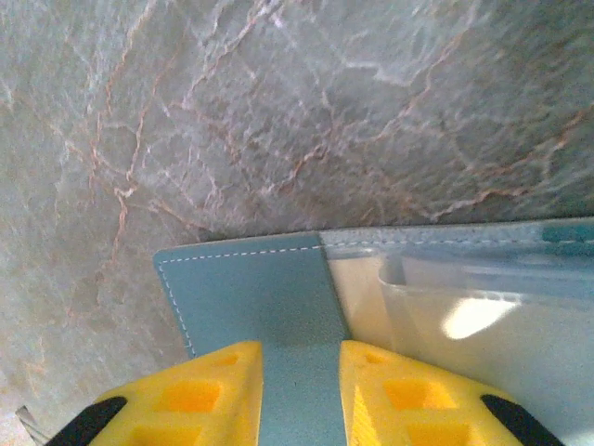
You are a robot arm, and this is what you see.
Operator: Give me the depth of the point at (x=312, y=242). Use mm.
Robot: ~85mm.
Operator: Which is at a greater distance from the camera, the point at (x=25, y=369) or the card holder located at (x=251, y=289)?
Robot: The point at (x=25, y=369).
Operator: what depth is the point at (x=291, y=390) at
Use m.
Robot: ~0.105m.
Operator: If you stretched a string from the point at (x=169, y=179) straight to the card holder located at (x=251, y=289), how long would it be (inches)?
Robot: ~1.6in.
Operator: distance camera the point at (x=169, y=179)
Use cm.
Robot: ~10.8cm.
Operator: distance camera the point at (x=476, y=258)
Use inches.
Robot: ~2.6in.
